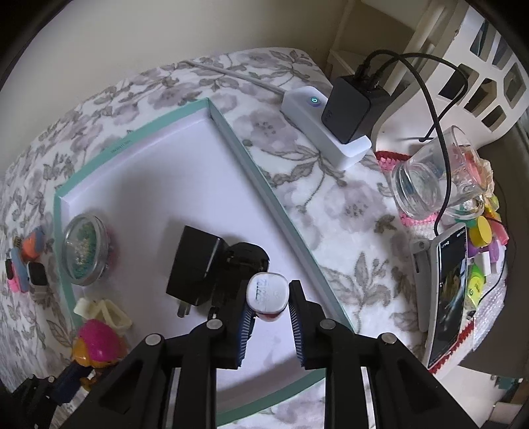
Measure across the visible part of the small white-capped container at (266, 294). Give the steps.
True span: about 2.1 cm
Opposite edges: (246, 293), (288, 300)
Apparent span = sqrt((288 - 246)^2 + (300 - 293)^2) = 43 px
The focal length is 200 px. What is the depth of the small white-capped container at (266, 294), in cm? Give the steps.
Distance from the camera = focal length * true span / apparent span = 200 * 2.1 / 43 = 9.8 cm
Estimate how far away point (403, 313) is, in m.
0.171
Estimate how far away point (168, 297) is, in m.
0.156
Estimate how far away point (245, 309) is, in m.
0.090
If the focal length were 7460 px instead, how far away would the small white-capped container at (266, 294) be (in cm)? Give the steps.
Distance from the camera = focal length * true span / apparent span = 7460 * 2.1 / 43 = 364.3 cm
